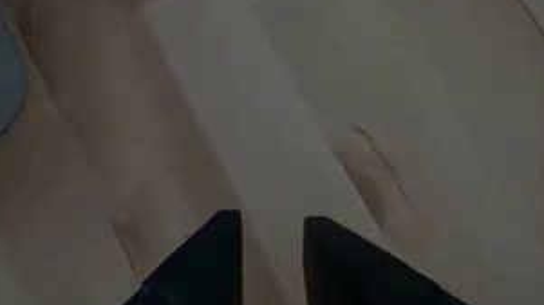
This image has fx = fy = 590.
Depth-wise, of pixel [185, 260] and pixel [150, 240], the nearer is pixel [185, 260].
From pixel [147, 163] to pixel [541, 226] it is 15.1 cm.
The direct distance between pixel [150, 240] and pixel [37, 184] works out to 5.6 cm.
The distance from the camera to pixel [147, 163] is 23.8 cm.
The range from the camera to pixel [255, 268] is 22.7 cm.
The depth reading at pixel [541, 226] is 22.1 cm.
